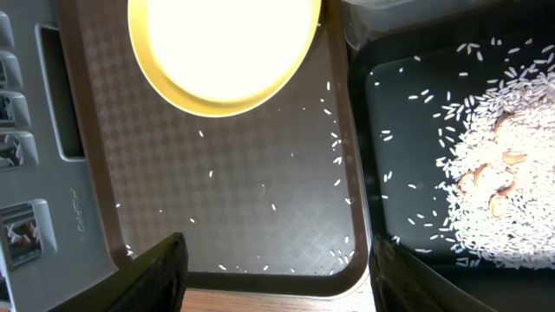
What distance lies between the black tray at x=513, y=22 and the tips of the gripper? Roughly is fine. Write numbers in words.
Two hundred seventeen millimetres
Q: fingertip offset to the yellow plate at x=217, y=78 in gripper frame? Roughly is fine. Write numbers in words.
Left: fifty-five millimetres; up: twenty-seven millimetres; forward: one hundred ninety-seven millimetres
